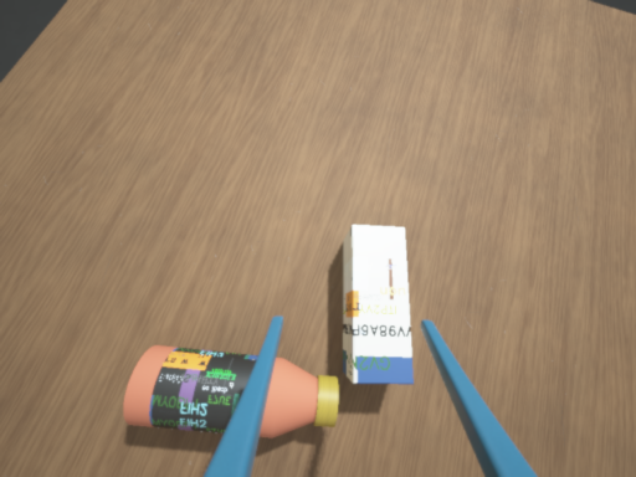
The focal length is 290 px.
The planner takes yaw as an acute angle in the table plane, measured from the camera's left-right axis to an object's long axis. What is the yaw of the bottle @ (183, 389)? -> 6°
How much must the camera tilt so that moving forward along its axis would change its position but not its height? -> 74°
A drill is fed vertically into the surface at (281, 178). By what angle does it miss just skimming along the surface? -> 90°
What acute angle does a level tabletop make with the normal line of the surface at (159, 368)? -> 55°
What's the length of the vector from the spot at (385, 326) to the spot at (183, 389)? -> 13.1 cm
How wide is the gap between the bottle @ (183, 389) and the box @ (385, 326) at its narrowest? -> 0.8 cm
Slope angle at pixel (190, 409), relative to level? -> 16°
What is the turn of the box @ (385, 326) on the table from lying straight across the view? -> 88°
